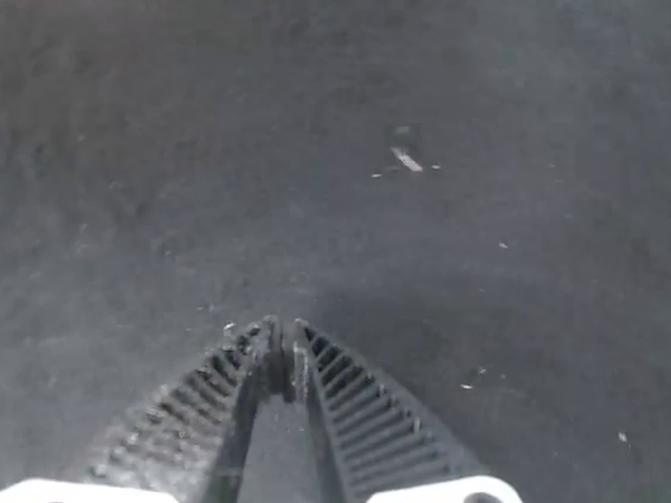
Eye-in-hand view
closest to lens, the point at (451, 449) or the point at (636, 45): the point at (451, 449)
lens-to-point at (472, 121) distance: 0.14 m
the point at (588, 333) z-depth: 0.14 m
